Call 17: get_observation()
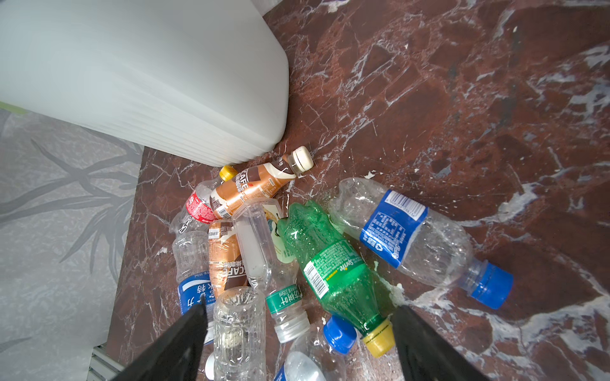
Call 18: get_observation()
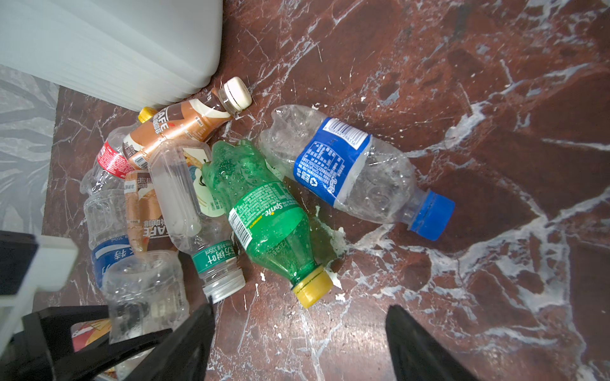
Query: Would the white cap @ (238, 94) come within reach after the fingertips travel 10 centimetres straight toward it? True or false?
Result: False.
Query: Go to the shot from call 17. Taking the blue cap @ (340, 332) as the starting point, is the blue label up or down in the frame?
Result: Up.
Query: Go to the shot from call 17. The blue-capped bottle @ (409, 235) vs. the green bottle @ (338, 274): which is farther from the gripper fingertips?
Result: The blue-capped bottle.
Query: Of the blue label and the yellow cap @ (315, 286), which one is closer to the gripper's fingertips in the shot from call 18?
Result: The yellow cap.
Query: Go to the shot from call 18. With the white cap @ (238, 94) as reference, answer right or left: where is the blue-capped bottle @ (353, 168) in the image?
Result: Right.
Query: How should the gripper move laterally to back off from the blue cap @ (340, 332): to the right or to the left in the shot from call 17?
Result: Left.
